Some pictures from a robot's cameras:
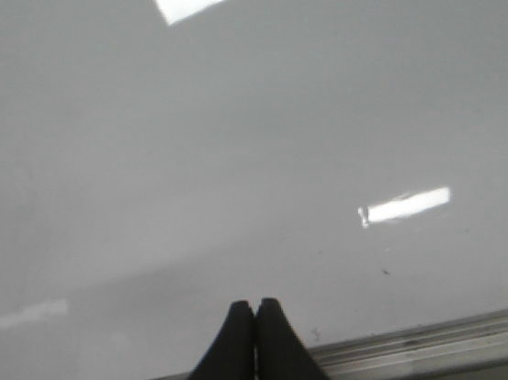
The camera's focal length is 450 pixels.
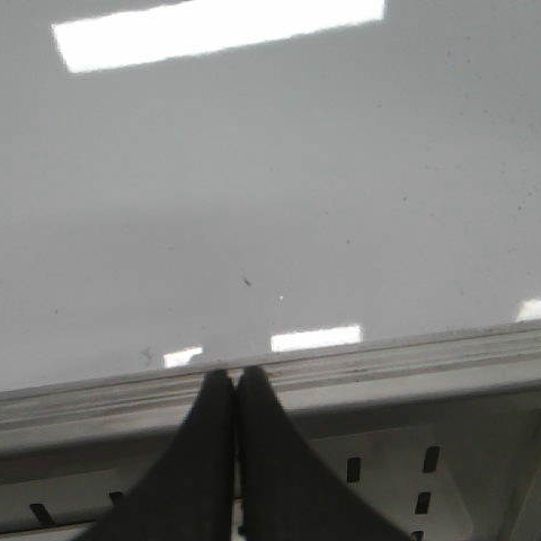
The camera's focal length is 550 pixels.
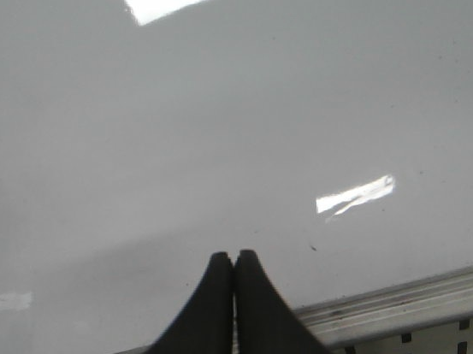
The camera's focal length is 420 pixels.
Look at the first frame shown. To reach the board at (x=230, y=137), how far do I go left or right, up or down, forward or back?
left by 0.3 inches, up by 1.3 inches, forward by 3.6 inches
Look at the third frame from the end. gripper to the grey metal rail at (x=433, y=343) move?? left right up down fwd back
right by 2.9 inches, down by 1.7 inches, forward by 2.1 inches
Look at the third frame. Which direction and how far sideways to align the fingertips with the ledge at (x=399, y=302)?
right by 2.9 inches
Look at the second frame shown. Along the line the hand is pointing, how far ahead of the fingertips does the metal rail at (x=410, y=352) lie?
about 2.2 inches
